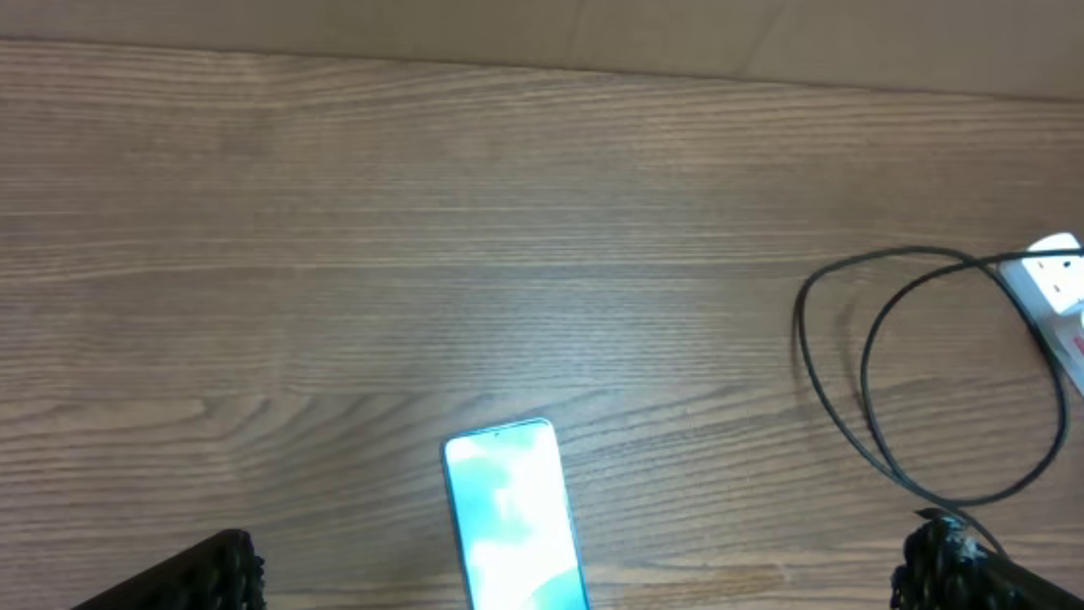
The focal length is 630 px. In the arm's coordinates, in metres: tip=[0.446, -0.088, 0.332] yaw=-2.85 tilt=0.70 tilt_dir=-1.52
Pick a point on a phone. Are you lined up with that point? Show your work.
Phone: at (516, 541)
Going straight down, the gripper lands at: (464, 502)
Offset right in the picture ≈ 0.035 m
Offset up in the picture ≈ -0.026 m
Picture right, in the arm's axes = (cos(yaw), sin(yaw)) = (cos(-2.85), sin(-2.85)) = (-0.958, -0.287)
Picture up, in the arm's axes = (-sin(yaw), cos(yaw)) = (0.287, -0.958)
Move = offset right × picture right + offset up × picture up = 0.035 × (-0.958, -0.287) + (-0.026) × (0.287, -0.958) = (-0.041, 0.015) m
New position = tip + move = (0.446, -0.088) + (-0.041, 0.015) = (0.405, -0.073) m
Length of the move = √((-0.041)² + 0.015²) = 0.044 m
Lined up (within 0.02 m)? 0.044 ≥ 0.02, so no
